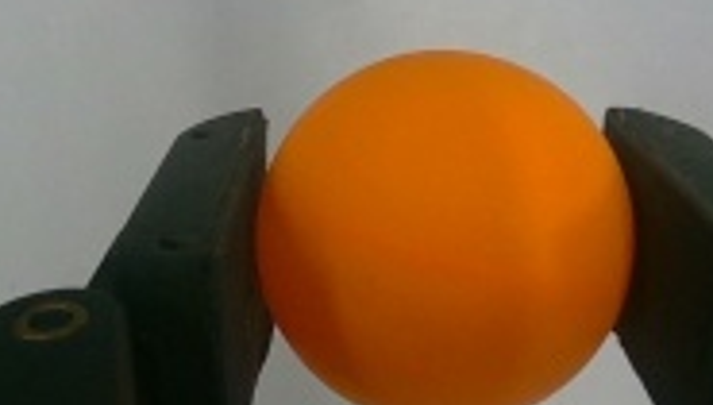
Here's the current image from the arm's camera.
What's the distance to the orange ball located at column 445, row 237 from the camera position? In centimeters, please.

About 8.8cm

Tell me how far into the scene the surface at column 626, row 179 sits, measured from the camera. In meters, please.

About 0.100m

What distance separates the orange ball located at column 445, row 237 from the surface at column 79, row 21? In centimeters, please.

About 18.7cm

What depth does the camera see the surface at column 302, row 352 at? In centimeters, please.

About 9.9cm

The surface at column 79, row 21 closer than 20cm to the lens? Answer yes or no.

No

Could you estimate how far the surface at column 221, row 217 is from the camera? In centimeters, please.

About 8.5cm

